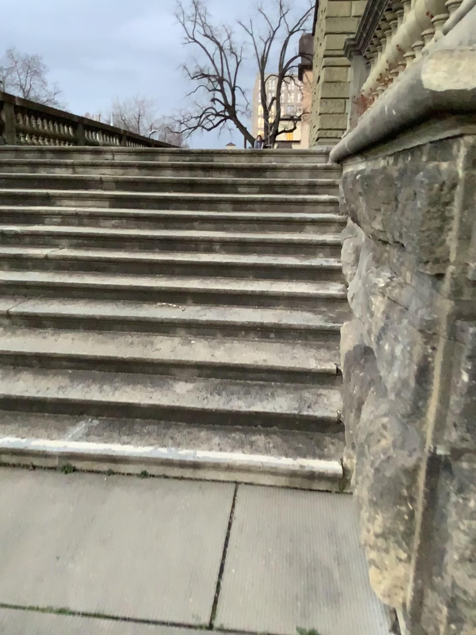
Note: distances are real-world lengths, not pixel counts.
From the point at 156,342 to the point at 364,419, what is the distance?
5.55ft

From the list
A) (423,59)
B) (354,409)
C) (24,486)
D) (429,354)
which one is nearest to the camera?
(423,59)

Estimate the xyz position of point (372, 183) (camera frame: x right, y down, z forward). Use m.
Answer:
(0.57, -0.54, 2.21)

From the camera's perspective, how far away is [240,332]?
11.6 feet

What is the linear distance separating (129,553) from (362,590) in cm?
93

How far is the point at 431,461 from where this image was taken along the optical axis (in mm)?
1560

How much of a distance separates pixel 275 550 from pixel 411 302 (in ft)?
3.95

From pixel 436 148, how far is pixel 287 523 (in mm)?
1674

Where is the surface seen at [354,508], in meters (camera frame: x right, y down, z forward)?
(0.49, 0.83, 2.20)

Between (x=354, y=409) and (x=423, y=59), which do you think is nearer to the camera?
(x=423, y=59)

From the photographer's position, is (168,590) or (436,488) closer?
(436,488)

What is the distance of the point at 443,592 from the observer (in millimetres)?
1551

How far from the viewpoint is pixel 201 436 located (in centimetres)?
281

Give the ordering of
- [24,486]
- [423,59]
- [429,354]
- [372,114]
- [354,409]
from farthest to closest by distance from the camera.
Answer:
[24,486] > [354,409] > [372,114] > [429,354] > [423,59]

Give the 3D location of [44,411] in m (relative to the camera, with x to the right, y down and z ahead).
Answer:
(-1.08, 0.57, 2.95)

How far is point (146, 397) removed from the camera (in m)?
3.01

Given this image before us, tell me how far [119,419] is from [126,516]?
0.66m

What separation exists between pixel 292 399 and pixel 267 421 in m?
0.20

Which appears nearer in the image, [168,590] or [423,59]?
[423,59]

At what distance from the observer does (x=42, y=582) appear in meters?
1.96

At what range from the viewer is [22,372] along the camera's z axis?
3.19 m

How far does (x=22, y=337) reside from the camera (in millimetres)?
3381

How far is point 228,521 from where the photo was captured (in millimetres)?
2340
